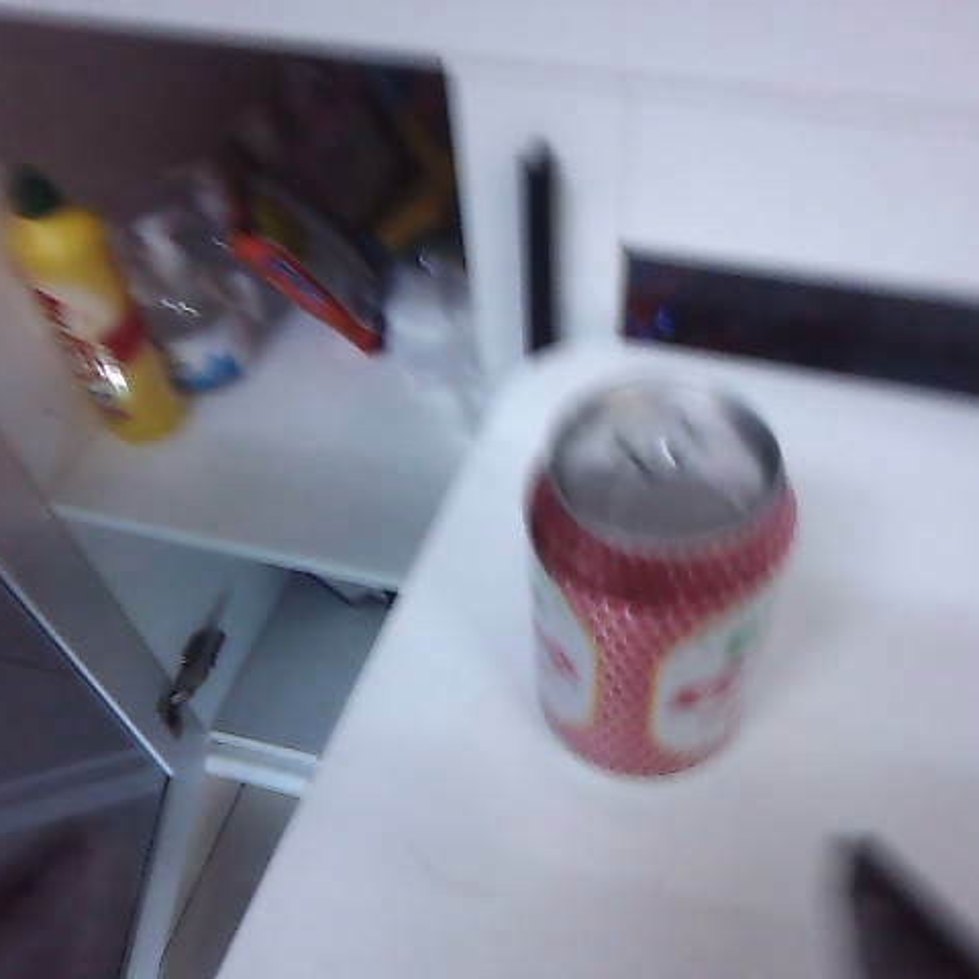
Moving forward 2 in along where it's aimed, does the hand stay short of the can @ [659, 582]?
yes
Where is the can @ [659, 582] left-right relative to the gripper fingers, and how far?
For the can @ [659, 582]: 2.9 cm to the right.
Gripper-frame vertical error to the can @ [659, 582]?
The gripper's vertical error to the can @ [659, 582], expressed in its own frame, is 4.2 cm down.
